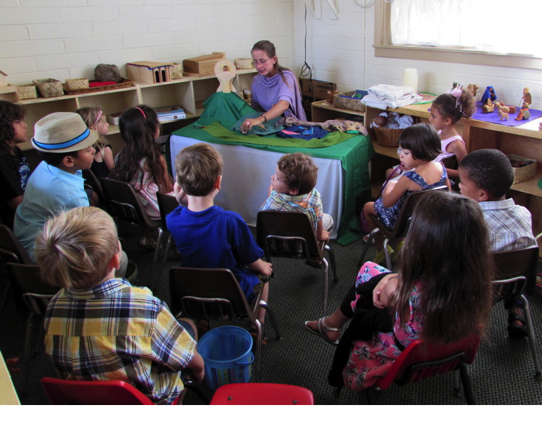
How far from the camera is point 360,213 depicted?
10.3 feet

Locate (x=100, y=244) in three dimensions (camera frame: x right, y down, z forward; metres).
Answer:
(-0.44, 0.06, 1.11)

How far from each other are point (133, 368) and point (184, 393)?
311 mm

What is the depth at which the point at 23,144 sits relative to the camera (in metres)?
3.31

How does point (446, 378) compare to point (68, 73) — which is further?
point (68, 73)

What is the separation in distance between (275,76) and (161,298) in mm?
2053

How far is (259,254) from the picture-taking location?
1817 mm

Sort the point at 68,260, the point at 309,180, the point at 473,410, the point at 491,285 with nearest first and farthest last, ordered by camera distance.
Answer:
1. the point at 473,410
2. the point at 68,260
3. the point at 491,285
4. the point at 309,180

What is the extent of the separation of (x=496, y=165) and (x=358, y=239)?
131 cm

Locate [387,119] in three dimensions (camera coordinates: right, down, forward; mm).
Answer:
(947, -821, 3453)

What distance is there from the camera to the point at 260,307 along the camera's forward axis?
1922mm

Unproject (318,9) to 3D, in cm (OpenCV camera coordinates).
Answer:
(47, -212, 427)

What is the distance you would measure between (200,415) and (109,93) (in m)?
3.79

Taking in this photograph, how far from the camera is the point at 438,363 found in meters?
1.35

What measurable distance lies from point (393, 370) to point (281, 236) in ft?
3.05

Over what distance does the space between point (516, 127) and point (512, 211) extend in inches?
41.3

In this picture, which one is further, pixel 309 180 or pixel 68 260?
pixel 309 180

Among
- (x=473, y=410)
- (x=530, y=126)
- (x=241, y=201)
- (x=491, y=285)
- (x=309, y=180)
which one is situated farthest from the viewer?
(x=241, y=201)

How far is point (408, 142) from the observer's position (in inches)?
91.4

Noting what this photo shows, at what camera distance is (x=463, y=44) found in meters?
3.24

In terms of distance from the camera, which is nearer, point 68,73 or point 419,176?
point 419,176

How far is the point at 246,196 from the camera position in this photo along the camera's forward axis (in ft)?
10.7

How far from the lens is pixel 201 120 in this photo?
367 centimetres
